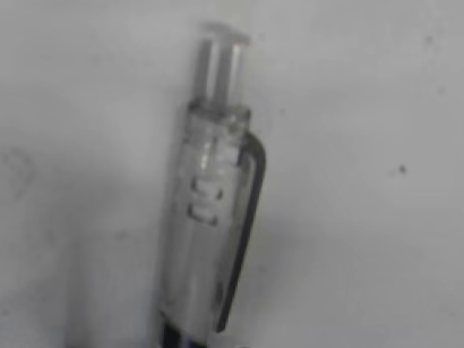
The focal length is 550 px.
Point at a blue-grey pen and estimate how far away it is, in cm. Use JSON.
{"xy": [220, 169], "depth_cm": 9.4}
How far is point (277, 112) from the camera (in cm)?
10.0
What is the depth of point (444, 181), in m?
0.11
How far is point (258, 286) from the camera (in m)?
0.12
